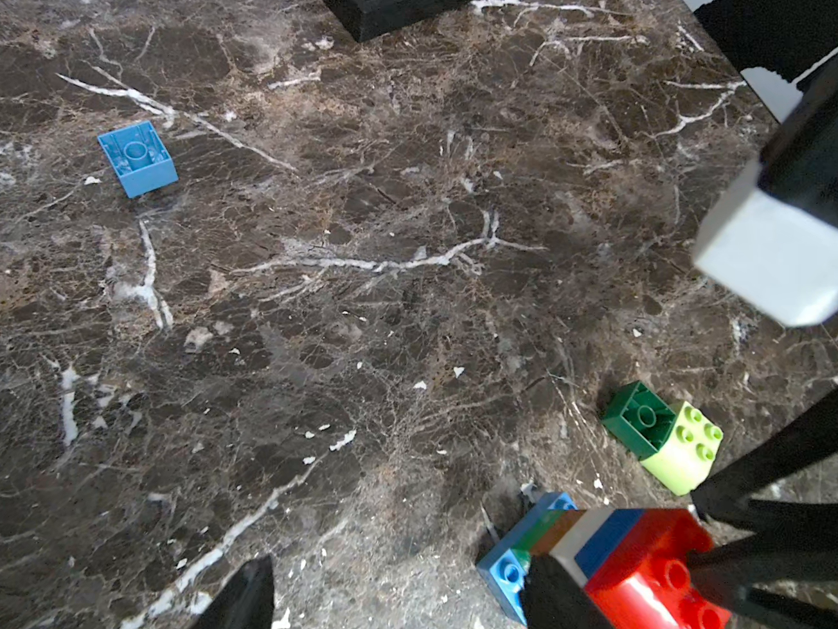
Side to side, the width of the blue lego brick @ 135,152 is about 3.2 cm.
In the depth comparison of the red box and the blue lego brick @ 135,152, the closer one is the red box.
